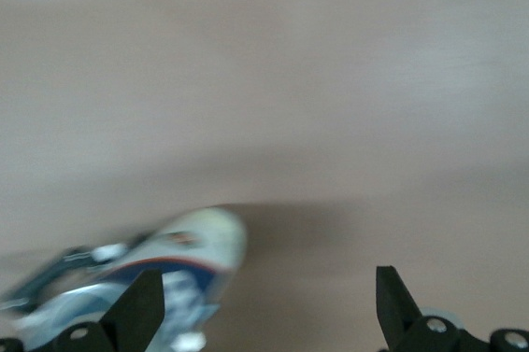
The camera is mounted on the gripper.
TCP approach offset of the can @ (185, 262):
0.100 meters
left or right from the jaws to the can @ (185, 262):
Left
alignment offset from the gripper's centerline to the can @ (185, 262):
Left by 0.069 meters and down by 0.042 meters
